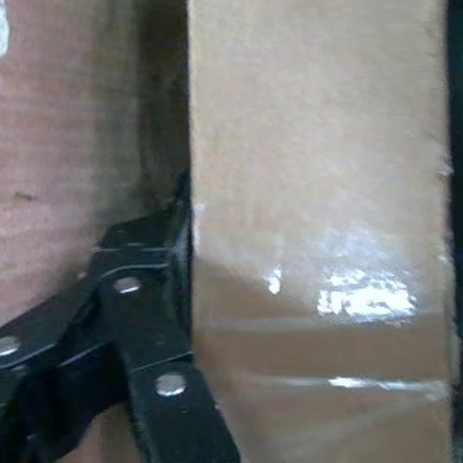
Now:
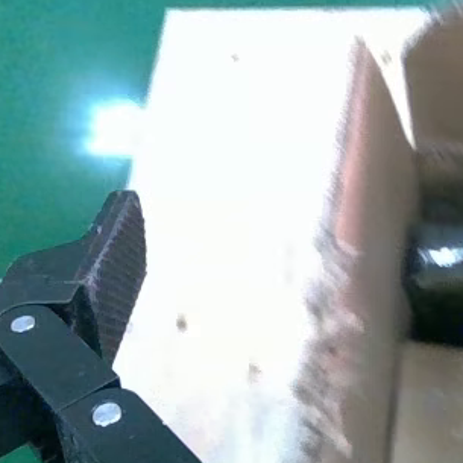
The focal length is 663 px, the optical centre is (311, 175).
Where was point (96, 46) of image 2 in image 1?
out of view
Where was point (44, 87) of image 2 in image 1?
out of view
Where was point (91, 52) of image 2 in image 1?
out of view
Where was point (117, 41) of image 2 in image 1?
out of view
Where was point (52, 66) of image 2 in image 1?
out of view
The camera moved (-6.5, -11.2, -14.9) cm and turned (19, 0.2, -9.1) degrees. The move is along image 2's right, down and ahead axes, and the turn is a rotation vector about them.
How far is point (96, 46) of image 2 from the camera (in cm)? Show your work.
Same point in image 1: out of view, so can't triangulate
Depth by eye ≈ 52.3 cm
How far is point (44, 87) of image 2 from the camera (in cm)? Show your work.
Same point in image 1: out of view, so can't triangulate
Depth by eye ≈ 52.5 cm
